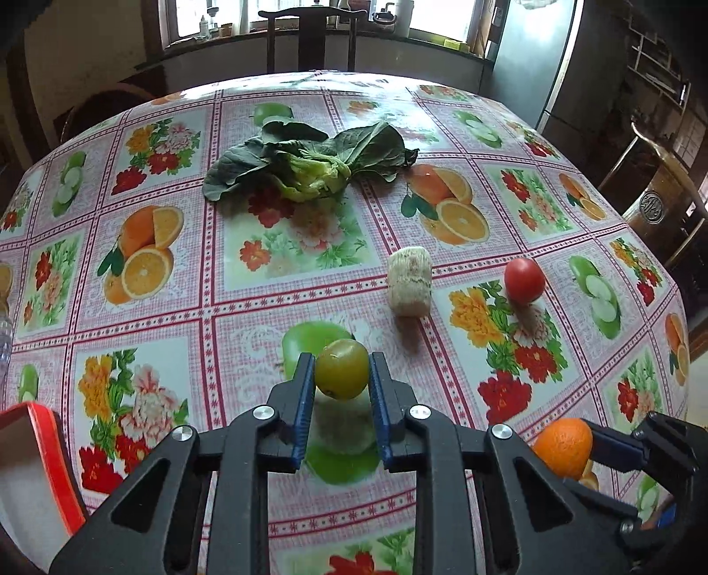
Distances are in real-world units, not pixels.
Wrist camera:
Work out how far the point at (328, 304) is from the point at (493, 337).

10.7 centimeters

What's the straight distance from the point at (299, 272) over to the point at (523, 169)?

29.0 centimeters

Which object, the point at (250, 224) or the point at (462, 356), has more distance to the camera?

The point at (250, 224)

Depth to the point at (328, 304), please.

15.6 centimeters

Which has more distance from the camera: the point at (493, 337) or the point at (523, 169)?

The point at (523, 169)

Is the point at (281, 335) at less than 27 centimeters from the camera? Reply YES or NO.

YES

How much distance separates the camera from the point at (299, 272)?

16.6 centimeters

